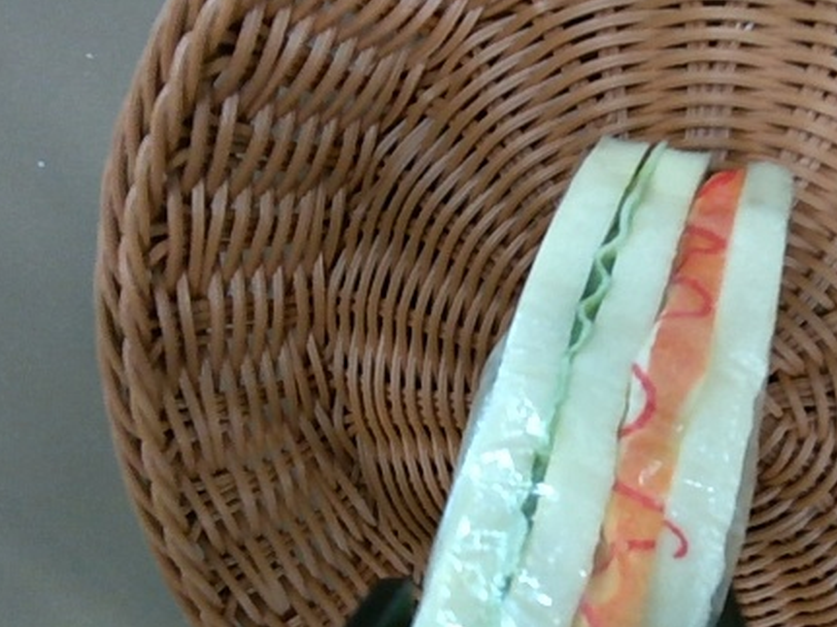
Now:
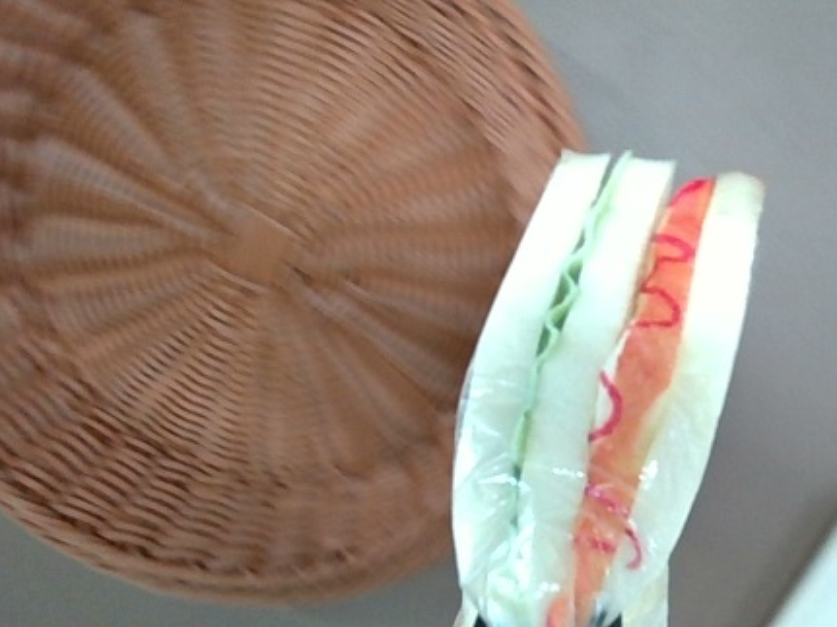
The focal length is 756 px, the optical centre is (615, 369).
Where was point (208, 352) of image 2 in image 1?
hidden
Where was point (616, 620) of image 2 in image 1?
moved
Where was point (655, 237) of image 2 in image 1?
moved
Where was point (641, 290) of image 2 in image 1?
moved
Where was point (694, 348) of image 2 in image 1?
moved
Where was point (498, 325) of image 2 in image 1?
moved
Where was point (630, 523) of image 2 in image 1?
moved
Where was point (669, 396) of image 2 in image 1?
moved
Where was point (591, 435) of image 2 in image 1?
moved
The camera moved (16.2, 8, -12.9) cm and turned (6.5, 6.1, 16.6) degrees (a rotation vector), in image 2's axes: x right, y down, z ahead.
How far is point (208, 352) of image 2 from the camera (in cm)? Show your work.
In image 1: hidden, so can't triangulate
Depth ≈ 34.2 cm
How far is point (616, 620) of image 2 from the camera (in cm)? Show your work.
In image 1: it moved, so can't triangulate
Depth ≈ 13.4 cm
